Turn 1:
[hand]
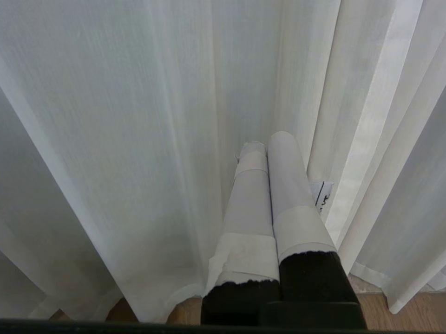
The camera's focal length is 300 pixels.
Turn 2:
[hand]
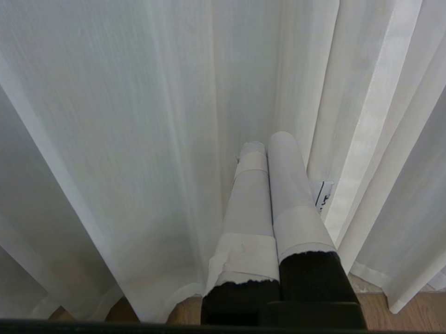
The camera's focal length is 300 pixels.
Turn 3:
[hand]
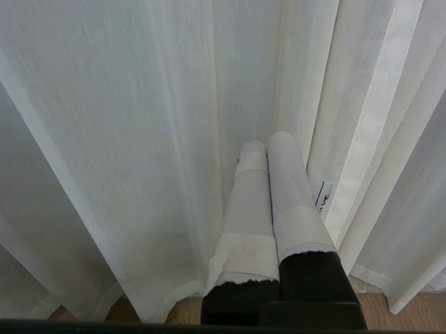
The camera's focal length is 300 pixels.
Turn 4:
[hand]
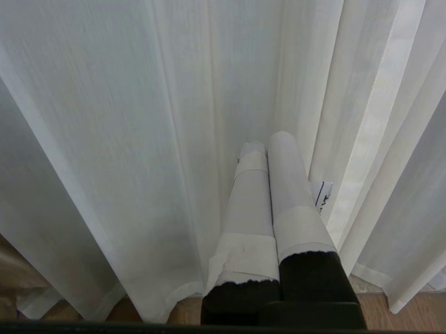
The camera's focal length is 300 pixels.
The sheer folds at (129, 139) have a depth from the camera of 0.489 m.
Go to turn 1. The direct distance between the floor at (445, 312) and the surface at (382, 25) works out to 0.941 m.
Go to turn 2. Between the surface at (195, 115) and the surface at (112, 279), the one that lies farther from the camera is the surface at (112, 279).
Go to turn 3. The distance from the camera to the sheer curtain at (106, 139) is 0.480 m.
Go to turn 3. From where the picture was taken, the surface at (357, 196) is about 0.447 m away.
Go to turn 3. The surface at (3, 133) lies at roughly 0.474 m from the camera.
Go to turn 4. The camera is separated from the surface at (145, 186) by 0.577 m.
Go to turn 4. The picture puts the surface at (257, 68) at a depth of 0.391 m.
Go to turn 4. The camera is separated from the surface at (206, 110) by 0.453 m.
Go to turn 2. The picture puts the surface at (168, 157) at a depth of 0.529 m.
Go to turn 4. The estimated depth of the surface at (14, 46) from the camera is 0.345 m.
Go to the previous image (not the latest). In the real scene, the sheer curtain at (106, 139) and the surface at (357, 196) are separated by 0.398 m, point to point.
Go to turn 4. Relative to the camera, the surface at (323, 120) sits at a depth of 0.373 m.
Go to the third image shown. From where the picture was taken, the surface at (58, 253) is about 0.688 m away.
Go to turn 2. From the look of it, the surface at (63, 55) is 0.377 m from the camera.
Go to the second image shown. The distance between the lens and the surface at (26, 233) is 0.613 m.
